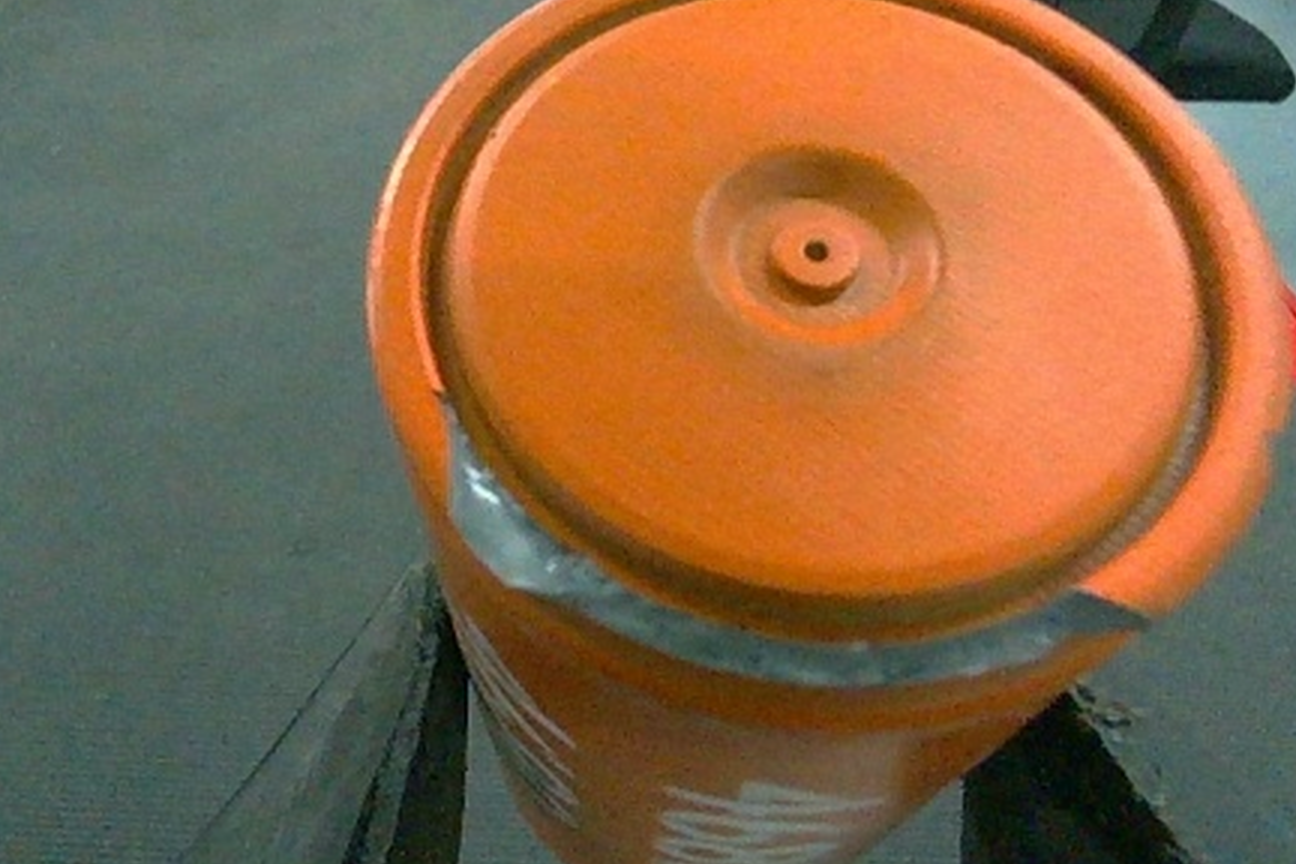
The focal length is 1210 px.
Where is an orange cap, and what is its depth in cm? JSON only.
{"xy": [820, 427], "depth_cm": 6.1}
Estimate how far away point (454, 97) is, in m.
0.069
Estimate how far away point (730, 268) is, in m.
0.064
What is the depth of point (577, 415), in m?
0.061
